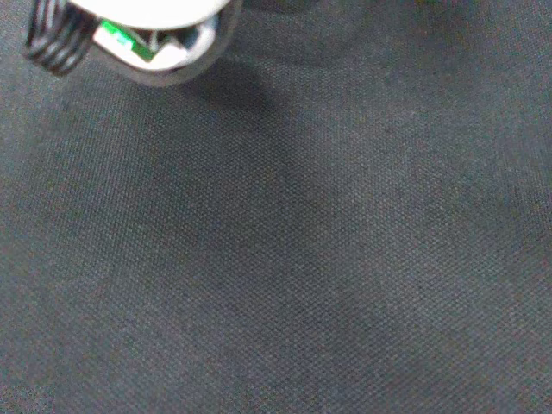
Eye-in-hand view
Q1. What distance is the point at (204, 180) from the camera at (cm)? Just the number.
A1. 11

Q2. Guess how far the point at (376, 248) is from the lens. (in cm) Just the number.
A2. 11

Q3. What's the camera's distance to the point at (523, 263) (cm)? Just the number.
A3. 11

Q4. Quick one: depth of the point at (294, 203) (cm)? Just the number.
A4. 11

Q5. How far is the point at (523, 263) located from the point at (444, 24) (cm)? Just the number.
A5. 6

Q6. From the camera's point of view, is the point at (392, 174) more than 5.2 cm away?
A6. Yes.

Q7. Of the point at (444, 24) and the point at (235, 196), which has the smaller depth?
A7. point at (235, 196)

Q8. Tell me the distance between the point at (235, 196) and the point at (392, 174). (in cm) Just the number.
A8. 3

